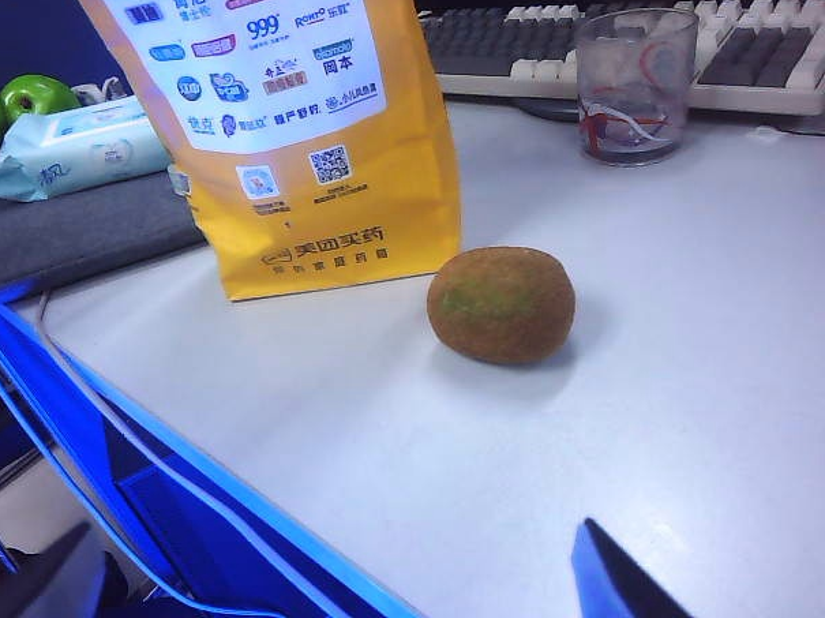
Measured at the fingertips, my distance to the kiwifruit at pixel 503,304 is 8 in.
The distance separating the bag at pixel 281,115 from the fingertips is 10 in.
